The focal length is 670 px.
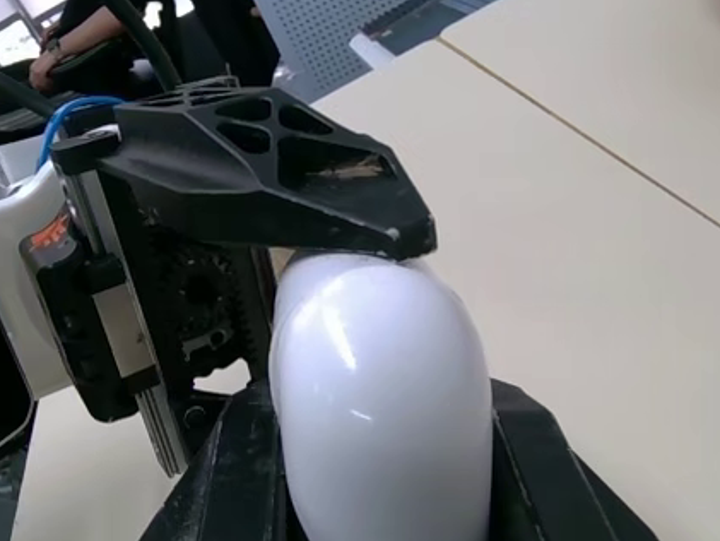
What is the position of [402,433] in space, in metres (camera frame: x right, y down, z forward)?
(0.004, 0.015, 0.059)

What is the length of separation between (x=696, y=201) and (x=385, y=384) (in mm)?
343

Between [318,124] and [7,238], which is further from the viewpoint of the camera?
[7,238]

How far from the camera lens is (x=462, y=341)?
0.07 metres

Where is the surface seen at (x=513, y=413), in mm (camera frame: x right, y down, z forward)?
(17, 16, 76)

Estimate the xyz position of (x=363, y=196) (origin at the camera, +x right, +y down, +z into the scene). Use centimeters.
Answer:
(0.0, -0.9, 8.0)

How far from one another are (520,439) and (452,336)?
1.6cm

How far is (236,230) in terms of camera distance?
0.09 m

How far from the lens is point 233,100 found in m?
0.10

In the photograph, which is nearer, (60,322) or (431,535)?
(431,535)

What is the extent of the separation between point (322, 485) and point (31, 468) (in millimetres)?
409

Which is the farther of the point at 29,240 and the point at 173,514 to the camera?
the point at 29,240

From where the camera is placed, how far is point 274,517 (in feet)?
0.20

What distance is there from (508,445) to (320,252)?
31mm

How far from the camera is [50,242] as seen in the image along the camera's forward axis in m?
0.14

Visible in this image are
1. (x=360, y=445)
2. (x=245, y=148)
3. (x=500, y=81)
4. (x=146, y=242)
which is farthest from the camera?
(x=500, y=81)

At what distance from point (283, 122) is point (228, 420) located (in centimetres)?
4.4

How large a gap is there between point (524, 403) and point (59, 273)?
98 mm

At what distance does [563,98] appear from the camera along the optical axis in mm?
488

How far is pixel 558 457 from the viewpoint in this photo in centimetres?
6.9

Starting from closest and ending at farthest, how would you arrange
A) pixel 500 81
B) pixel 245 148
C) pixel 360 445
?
1. pixel 360 445
2. pixel 245 148
3. pixel 500 81

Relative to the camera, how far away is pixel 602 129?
43.9cm

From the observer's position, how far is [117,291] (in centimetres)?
13.8
